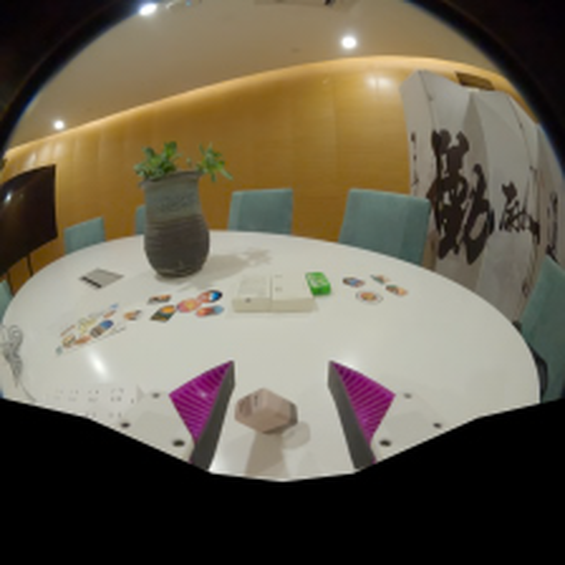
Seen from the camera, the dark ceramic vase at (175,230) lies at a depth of 49.5 cm.
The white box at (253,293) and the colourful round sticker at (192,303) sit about 13.7 cm from each other.
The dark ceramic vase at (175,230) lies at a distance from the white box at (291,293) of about 33.2 cm.
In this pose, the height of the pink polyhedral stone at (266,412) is 6.2 cm.
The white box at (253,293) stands 3.0 cm high.
